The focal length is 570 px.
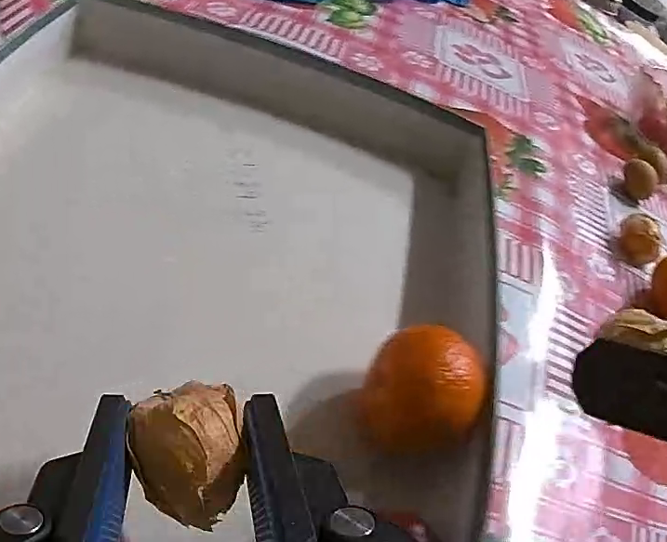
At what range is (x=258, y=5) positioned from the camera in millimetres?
354

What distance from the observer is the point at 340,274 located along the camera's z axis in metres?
0.22

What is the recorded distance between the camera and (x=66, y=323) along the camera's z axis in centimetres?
17.0

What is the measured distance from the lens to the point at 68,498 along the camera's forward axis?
0.259ft

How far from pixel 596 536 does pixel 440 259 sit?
0.13m

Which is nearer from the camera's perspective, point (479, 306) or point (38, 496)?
point (38, 496)

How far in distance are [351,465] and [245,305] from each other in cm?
6.6

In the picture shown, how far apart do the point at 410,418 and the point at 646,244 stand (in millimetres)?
216

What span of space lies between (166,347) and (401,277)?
0.10m

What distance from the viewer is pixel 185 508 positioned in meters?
0.10

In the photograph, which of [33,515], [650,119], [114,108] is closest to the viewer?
[33,515]

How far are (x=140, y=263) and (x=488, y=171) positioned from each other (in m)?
0.15

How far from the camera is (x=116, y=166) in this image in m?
0.22

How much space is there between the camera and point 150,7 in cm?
24.5

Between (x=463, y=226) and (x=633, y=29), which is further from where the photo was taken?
(x=633, y=29)

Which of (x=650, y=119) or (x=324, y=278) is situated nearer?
(x=324, y=278)

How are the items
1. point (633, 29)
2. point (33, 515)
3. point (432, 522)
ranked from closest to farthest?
point (33, 515) < point (432, 522) < point (633, 29)

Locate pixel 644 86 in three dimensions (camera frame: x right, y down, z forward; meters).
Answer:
(0.249, -0.135, 0.384)

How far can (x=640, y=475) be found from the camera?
21.5cm

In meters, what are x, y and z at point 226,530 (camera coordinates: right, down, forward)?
(-0.027, 0.074, 0.150)

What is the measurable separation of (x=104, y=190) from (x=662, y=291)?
11.02 inches

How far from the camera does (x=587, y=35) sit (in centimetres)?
55.4

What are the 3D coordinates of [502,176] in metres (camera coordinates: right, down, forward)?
(0.097, -0.051, 0.310)
